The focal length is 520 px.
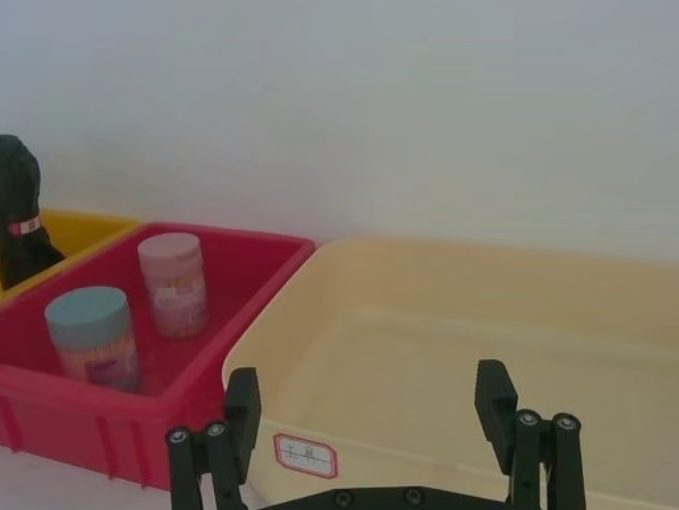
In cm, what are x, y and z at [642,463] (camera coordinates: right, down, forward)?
(18.7, 12.8, 31.2)

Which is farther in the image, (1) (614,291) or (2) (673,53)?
(1) (614,291)

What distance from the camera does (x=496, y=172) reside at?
1.340 feet

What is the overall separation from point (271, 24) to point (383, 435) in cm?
32.3

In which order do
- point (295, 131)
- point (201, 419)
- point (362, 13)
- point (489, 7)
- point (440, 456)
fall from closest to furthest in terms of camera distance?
point (201, 419) → point (440, 456) → point (489, 7) → point (362, 13) → point (295, 131)

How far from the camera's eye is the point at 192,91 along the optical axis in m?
0.458

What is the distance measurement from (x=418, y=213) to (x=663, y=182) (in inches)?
7.23

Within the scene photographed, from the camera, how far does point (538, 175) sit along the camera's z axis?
1.306ft

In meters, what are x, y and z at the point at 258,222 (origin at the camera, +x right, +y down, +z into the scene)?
(-0.076, -0.030, 0.489)

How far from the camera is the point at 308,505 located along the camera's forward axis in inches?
4.37

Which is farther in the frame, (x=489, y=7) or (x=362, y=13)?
(x=362, y=13)

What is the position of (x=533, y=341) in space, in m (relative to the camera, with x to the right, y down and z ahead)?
(0.161, 0.072, 0.428)

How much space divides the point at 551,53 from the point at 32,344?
0.424 m

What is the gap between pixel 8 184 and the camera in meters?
0.423

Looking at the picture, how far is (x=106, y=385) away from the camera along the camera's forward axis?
33.6cm

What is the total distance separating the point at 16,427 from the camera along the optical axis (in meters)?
0.316

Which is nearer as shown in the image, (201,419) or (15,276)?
(201,419)

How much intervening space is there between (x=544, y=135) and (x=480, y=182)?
2.35 inches

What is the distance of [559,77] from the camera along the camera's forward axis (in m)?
0.365

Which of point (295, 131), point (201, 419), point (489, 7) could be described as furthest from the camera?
point (295, 131)

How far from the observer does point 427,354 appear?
0.420 metres

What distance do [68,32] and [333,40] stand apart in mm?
249

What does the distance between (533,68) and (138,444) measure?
0.354 metres
